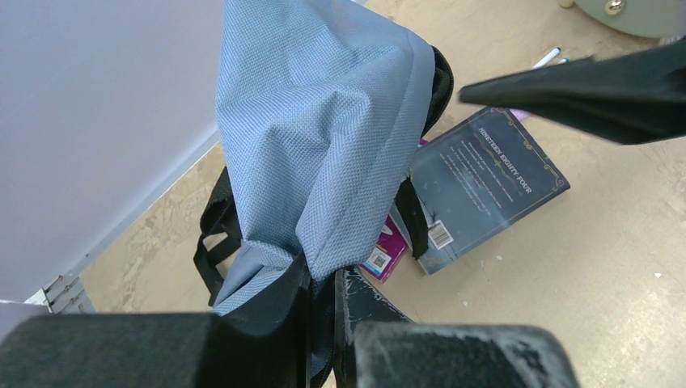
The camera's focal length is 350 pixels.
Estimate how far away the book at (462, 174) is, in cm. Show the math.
Real size ≈ 14.0 cm
Endpoints: (439, 137), (499, 231)
Size in pixels = √((499 − 439)² + (231 − 137)²) = 112 px
Distance from the camera = focal length × real size / size in pixels = 350 × 14.0 / 112 = 43.8 cm
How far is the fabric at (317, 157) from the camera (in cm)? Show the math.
Real size ≈ 7.1 cm
Endpoints: (227, 156), (409, 159)
Size in pixels = √((409 − 227)² + (159 − 156)²) = 182 px
Distance from the camera = focal length × real size / size in pixels = 350 × 7.1 / 182 = 13.7 cm
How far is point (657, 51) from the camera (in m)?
0.10
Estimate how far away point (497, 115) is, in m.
0.46
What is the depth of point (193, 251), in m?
0.55
